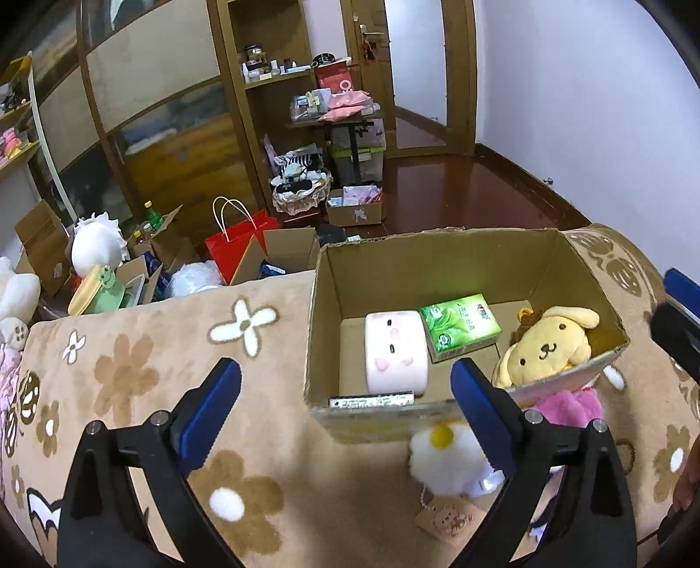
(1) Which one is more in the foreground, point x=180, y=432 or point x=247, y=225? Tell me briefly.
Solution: point x=180, y=432
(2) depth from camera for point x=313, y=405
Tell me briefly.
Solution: It's about 13.5 centimetres away.
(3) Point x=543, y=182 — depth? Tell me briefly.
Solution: Roughly 121.2 centimetres from the viewpoint.
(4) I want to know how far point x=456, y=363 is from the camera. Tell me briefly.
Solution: 10.6 centimetres, roughly.
